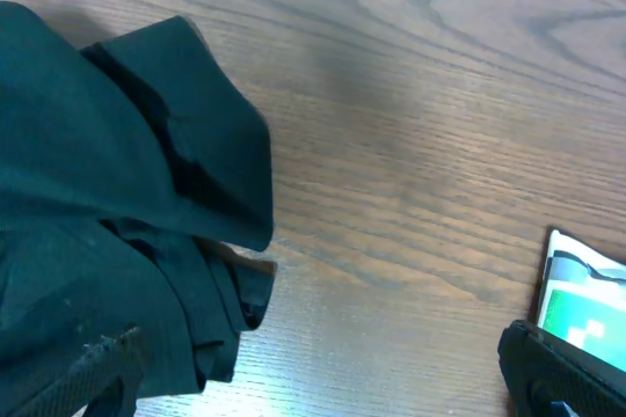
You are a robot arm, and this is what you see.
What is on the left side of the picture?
It is a crumpled piece of dark fabric.
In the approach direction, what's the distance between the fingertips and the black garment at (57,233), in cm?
roughly 12.3 centimeters
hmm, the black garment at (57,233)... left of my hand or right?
left
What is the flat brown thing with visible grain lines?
A wooden surface
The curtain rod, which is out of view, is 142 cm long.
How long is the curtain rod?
The curtain rod is 142 cm long.
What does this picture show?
A wooden surface seen from above, with crumpled dark teal fabric on one side, a partly visible white and green item on the other, and dark gripper fingers at the lower edges.
